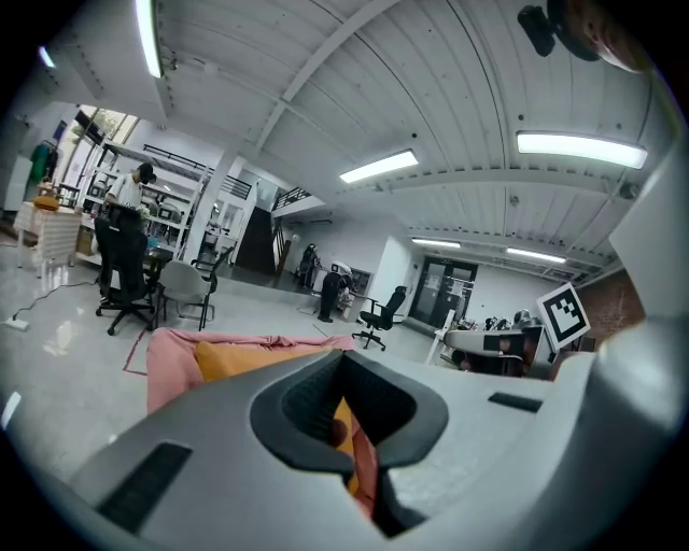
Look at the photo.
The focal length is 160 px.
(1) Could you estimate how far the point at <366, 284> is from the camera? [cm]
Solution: About 396 centimetres.
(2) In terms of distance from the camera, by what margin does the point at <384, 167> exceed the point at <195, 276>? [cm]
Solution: About 57 centimetres.
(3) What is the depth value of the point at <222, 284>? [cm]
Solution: About 272 centimetres.
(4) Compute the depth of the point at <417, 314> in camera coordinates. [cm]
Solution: About 512 centimetres.
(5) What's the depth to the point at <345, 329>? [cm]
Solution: About 314 centimetres.
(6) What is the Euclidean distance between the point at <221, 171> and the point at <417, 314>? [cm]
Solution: About 634 centimetres.
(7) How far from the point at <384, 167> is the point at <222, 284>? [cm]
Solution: About 335 centimetres.
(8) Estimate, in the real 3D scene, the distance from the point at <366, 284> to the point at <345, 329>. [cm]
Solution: About 130 centimetres.
